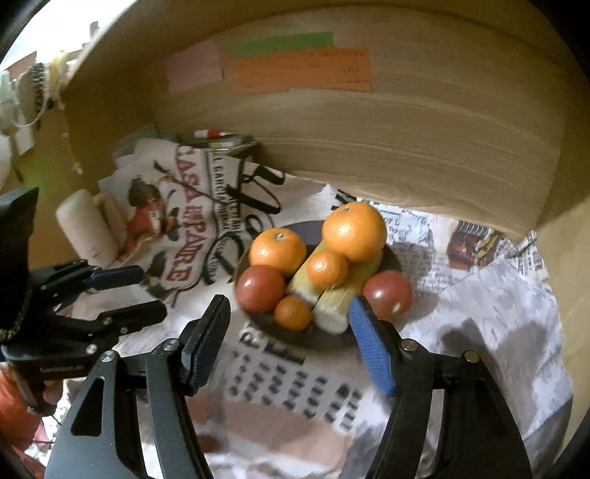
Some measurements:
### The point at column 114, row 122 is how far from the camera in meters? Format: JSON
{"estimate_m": 0.319}

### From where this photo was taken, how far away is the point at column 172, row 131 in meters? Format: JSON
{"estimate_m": 0.412}

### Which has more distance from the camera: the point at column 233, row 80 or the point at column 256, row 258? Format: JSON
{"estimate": "point at column 233, row 80"}

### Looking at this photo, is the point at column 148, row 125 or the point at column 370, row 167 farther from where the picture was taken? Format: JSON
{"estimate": "point at column 148, row 125"}

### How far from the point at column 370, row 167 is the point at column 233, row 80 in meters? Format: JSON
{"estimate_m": 0.262}

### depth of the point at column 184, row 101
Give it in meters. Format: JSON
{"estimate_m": 0.353}

